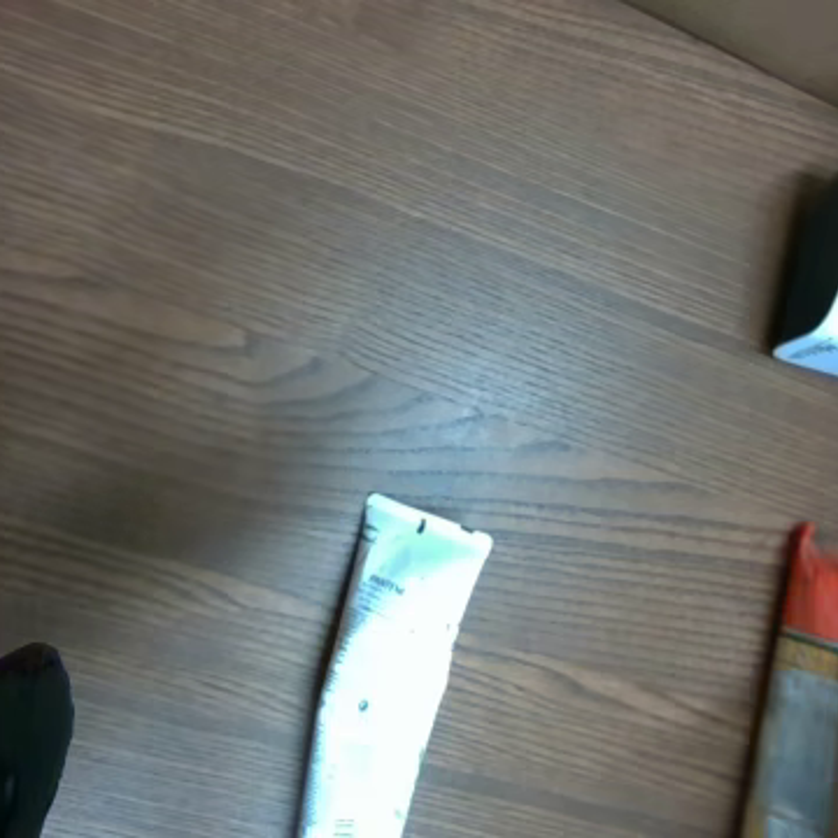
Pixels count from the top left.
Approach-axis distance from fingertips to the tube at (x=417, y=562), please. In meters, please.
Approx. 0.249 meters.

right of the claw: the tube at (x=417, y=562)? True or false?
false

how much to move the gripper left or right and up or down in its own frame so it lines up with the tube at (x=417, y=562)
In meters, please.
Left: 0.020 meters, then down: 0.165 meters.

